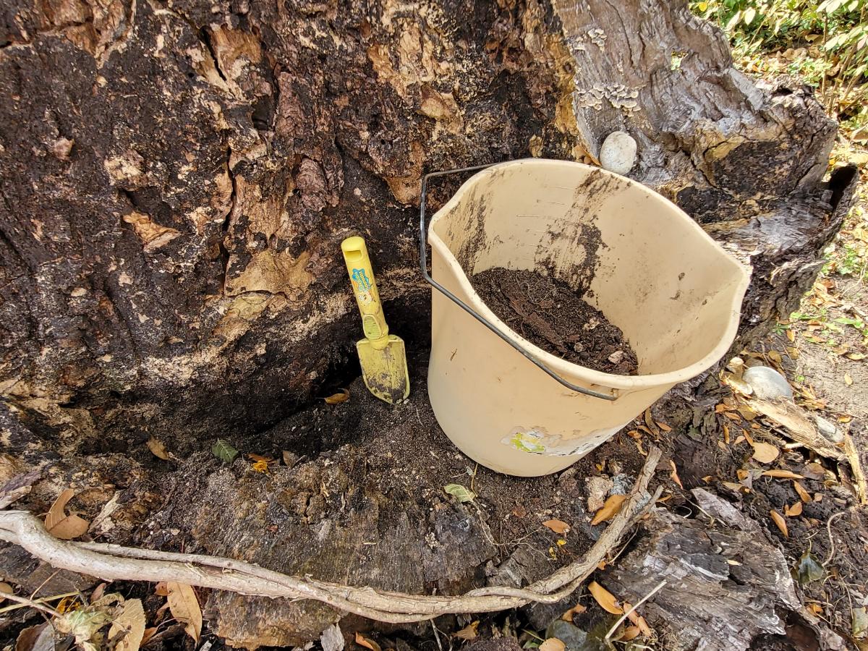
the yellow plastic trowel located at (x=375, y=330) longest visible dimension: 7.5in.
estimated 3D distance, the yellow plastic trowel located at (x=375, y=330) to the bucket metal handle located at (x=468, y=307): 7.3in.
